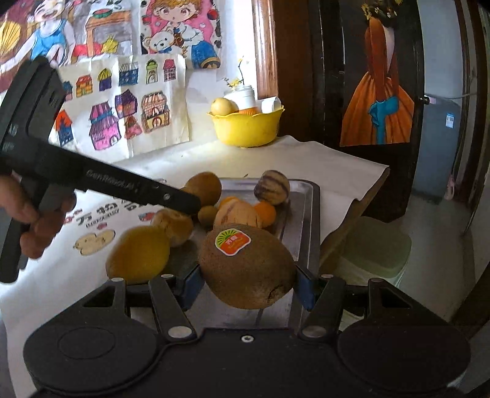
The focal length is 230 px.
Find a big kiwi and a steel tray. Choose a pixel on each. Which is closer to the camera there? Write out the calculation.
Big kiwi: pixel (246, 265), depth ~ 10.9 cm
Steel tray: pixel (306, 220), depth ~ 27.2 cm
Compare the depths: 10.9 < 27.2
Closer: big kiwi
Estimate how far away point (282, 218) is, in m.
0.29
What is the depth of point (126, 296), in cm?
7.9
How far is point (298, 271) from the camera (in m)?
0.12
